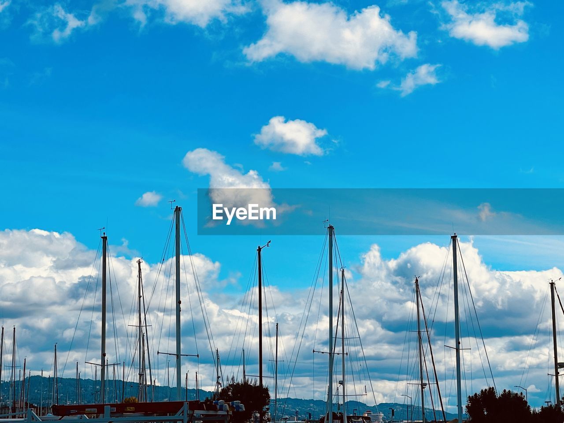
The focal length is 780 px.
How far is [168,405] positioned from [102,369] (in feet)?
66.2

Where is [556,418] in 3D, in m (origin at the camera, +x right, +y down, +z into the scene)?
(22.94, 17.31, 65.00)

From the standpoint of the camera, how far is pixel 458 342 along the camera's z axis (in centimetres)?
6638

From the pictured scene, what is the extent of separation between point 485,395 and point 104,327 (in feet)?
104

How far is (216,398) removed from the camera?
2756 inches

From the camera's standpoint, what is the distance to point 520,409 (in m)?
62.4

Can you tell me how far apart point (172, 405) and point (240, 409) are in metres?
4.31

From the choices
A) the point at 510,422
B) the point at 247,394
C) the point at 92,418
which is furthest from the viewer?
the point at 247,394

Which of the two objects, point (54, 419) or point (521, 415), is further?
point (521, 415)

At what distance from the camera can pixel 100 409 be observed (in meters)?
39.1

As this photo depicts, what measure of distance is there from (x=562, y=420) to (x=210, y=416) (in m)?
38.7

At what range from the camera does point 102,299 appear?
6072 cm

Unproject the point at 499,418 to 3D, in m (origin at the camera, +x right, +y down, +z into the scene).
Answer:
(17.38, 16.50, 62.09)

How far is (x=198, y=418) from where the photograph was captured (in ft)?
125

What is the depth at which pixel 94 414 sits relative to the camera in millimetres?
40906

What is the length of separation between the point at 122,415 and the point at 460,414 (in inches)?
1306

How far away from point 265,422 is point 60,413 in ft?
138

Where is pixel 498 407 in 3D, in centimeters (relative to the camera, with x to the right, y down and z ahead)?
(1764, 1599, 6341)

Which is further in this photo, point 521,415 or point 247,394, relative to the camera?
point 247,394

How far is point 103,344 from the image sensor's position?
58.0 m

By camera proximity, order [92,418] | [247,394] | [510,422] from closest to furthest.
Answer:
1. [92,418]
2. [510,422]
3. [247,394]

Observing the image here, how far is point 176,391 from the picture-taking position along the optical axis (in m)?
51.4
